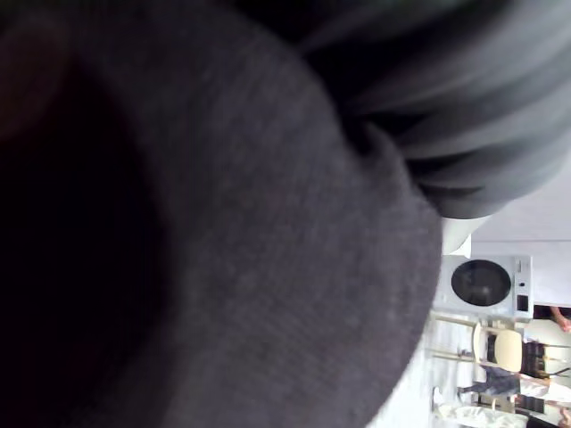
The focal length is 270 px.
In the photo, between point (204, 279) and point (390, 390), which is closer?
point (204, 279)

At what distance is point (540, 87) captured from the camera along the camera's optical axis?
0.211 feet

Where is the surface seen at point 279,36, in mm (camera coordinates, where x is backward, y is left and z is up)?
(-61, 3, 42)

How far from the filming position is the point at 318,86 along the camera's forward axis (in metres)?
0.063

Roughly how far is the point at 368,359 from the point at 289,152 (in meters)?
0.058

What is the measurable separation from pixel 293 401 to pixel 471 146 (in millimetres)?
77

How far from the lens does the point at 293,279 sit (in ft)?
0.204

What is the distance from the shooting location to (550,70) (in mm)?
62

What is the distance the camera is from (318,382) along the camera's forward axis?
0.211 ft

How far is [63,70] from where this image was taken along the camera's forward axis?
55 mm

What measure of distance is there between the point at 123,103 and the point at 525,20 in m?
0.081

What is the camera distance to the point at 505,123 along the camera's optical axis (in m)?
0.067

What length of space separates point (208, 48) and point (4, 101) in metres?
0.042

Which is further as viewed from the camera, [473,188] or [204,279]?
[473,188]

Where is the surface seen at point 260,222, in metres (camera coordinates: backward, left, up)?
(-0.059, 0.007, 0.000)

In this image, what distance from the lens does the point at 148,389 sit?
0.051 meters

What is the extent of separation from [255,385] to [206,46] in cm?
7.3

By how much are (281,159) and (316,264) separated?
0.085ft

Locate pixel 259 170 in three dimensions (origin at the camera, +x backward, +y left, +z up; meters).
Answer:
(-0.058, 0.007, 0.011)

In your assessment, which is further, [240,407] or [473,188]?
[473,188]

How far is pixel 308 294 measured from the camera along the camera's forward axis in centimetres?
6.3
